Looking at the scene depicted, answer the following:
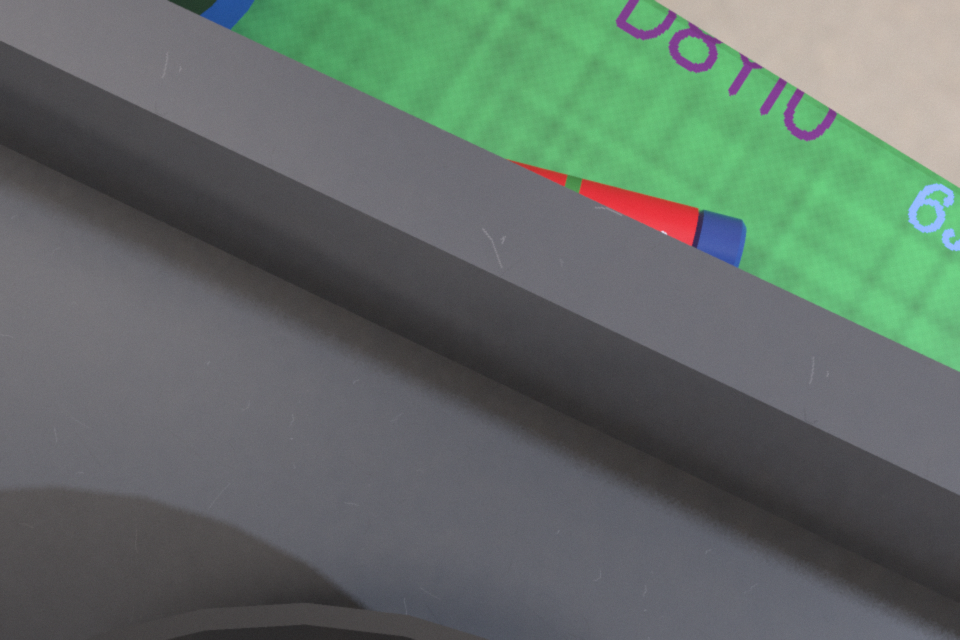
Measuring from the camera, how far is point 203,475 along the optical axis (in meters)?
0.25

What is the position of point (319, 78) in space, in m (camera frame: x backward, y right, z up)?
(-0.137, -0.016, 0.024)

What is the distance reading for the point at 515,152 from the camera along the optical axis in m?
0.26

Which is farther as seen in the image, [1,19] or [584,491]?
[584,491]

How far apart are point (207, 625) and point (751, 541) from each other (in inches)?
4.01

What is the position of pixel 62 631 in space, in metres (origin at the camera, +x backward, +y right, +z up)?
(-0.245, -0.074, -0.055)

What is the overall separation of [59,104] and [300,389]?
0.10 metres

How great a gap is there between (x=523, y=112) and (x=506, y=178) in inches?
5.00

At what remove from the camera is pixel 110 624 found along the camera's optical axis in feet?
0.80

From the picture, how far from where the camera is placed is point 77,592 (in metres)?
0.24

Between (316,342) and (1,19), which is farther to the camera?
(316,342)

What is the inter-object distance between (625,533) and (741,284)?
12.0 centimetres

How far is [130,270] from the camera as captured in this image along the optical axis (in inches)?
9.96

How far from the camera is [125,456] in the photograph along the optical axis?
24.9 cm

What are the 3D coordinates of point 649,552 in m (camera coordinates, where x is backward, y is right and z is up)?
(-0.246, 0.030, -0.042)

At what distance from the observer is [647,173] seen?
25.8cm

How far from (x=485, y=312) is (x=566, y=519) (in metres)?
0.09

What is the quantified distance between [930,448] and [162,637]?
4.41 inches

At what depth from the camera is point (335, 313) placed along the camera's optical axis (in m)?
0.25

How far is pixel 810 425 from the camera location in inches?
5.24
